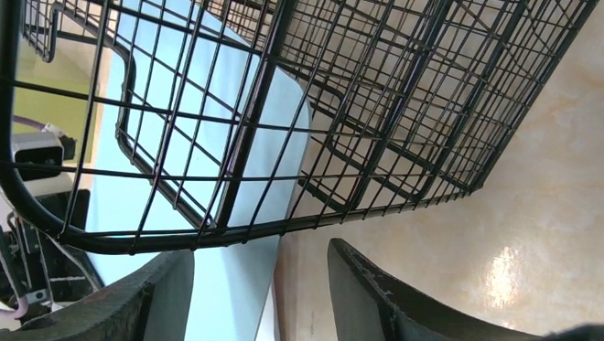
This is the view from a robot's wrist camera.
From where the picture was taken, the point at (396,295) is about 9.1 cm away.
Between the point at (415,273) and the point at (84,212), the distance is 29.3 cm.
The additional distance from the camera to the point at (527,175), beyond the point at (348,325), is 12.7 cm.
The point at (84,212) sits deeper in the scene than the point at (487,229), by 9.7 cm.
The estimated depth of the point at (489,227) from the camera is 25.5 cm.
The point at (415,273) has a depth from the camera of 28.8 cm.
